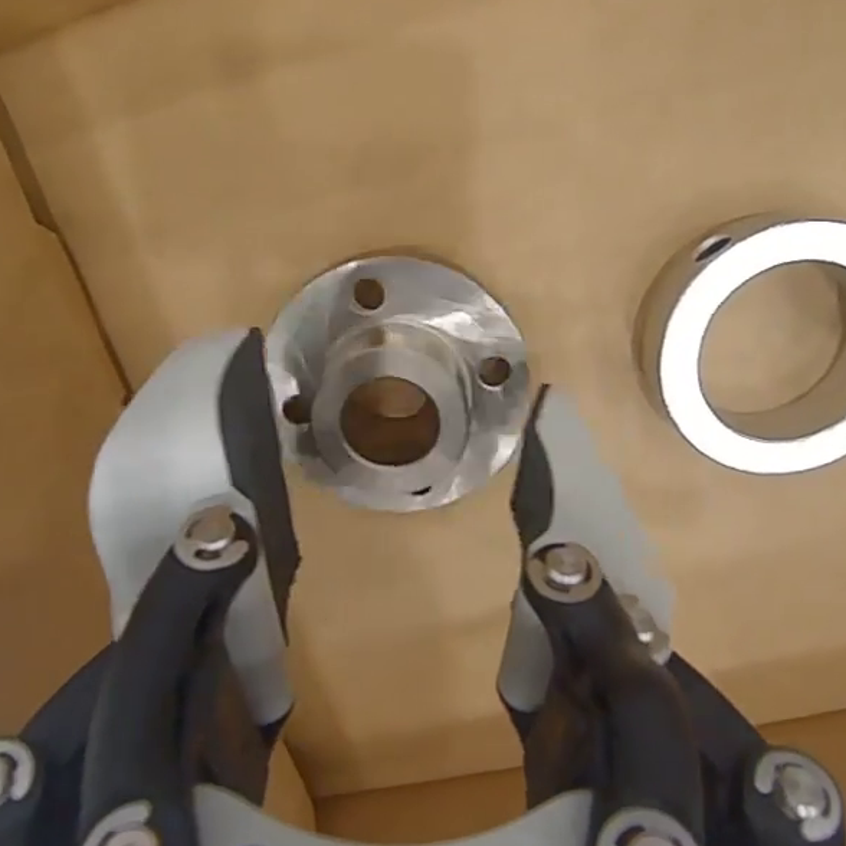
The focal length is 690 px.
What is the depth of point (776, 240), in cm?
12.0
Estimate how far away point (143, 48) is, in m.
0.13
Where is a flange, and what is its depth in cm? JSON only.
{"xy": [400, 380], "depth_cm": 14.2}
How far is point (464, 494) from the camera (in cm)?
14.5
